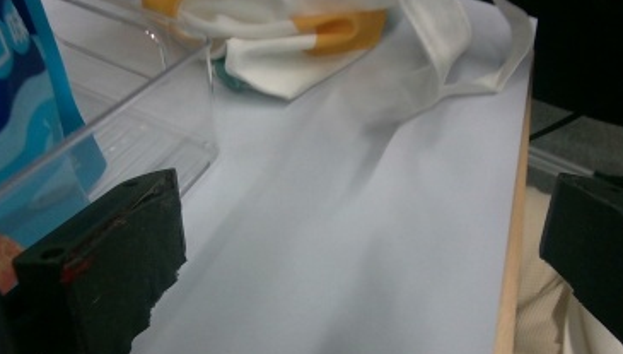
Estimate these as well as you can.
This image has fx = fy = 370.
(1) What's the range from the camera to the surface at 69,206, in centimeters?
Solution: 15 centimeters
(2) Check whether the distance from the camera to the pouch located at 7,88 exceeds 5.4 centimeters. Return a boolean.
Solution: true
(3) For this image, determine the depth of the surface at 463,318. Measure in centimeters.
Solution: 18 centimeters
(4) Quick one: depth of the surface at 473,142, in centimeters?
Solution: 27 centimeters
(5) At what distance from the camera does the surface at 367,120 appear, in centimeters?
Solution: 27 centimeters
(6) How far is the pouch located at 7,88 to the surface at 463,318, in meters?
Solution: 0.21 meters
